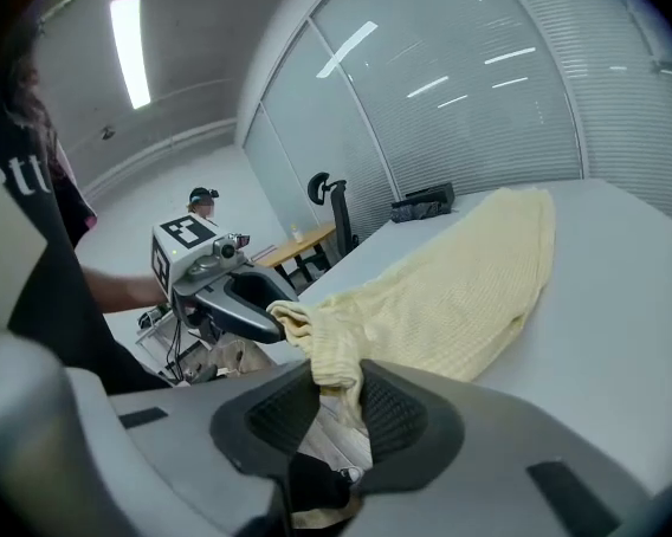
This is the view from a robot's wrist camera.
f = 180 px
(1) does the surface at column 234, row 181 sit further than 5600mm away from the lens
Solution: nope
(2) depth of the surface at column 212, row 354
Answer in mm.
Solution: 1939mm
(3) Estimate the distance between the camera and the surface at column 251, row 148. Answer in mm.
Solution: 2189mm
(4) The surface at column 375, row 127 vs the surface at column 257, row 316: is the first one farther from the camera?
Solution: yep
(5) closest to cam between the surface at column 495, row 165 and the surface at column 441, row 159?
Solution: the surface at column 495, row 165
